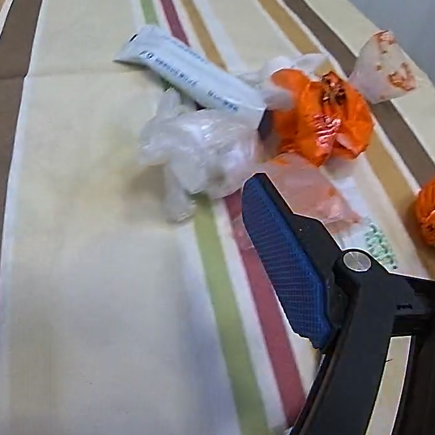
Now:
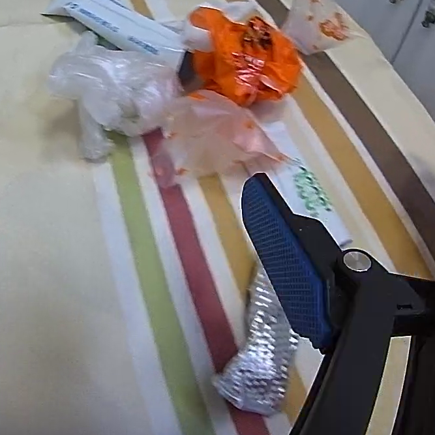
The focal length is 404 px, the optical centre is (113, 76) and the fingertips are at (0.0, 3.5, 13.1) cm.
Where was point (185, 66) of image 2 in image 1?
[264, 124]
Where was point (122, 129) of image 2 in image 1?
[207, 192]
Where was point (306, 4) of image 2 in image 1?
[375, 54]
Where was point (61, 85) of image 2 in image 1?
[153, 152]
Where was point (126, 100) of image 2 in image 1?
[212, 164]
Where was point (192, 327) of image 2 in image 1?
[267, 383]
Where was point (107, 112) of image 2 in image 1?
[197, 178]
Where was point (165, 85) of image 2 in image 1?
[248, 147]
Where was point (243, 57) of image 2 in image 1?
[323, 118]
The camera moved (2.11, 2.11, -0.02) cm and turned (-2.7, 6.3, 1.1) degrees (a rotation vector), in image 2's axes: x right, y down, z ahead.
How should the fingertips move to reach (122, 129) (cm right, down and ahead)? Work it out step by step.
In image 1: (207, 192)
Lens distortion: too large to triangulate
Depth: about 19.4 cm
Right of the camera = (x - centre x) * depth / focal length = (122 - 113) * 19.4 / 404 = 0.4 cm
Down from the camera = (y - centre y) * depth / focal length = (129 - 76) * 19.4 / 404 = 2.5 cm
Offset = (right, down, depth) - fingertips = (0.4, 2.5, 19.4) - (0.0, 3.5, 13.1) = (0.4, -1.0, 6.3) cm
If I closed now, would that point be between the fingertips? no
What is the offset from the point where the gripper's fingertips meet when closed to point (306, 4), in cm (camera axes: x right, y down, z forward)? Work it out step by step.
In image 1: (375, 54)
Lens distortion: too large to triangulate
Depth: about 27.0 cm
Right of the camera: about 14.2 cm
Down from the camera: about -5.3 cm
Offset = (right, down, depth) - fingertips = (14.2, -5.3, 27.0) - (0.0, 3.5, 13.1) = (14.2, -8.8, 13.9) cm
If I closed now, would that point be between the fingertips? no
